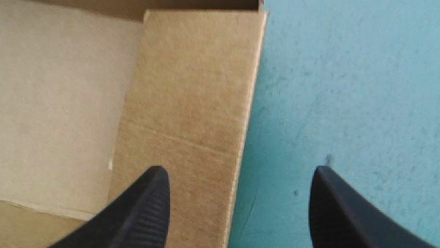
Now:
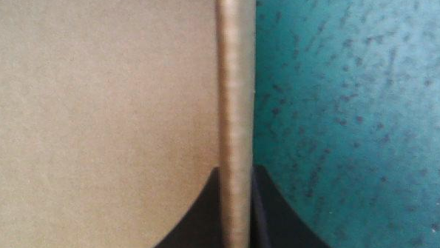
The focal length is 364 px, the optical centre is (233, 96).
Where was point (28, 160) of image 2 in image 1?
out of view
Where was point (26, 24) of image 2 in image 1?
out of view
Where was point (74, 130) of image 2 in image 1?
out of view
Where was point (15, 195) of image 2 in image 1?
out of view
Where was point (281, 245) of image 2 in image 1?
on the gripper
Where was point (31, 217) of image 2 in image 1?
out of view
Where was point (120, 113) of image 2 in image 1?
out of view
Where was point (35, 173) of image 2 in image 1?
out of view
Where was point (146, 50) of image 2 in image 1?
out of view
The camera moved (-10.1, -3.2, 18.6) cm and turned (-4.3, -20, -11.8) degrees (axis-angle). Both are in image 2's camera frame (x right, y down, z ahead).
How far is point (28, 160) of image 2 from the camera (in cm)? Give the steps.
In image 1: out of view, so can't triangulate
Estimated depth ≈ 18.4 cm
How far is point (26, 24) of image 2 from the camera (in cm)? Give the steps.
In image 1: out of view, so can't triangulate
Estimated depth ≈ 17.1 cm
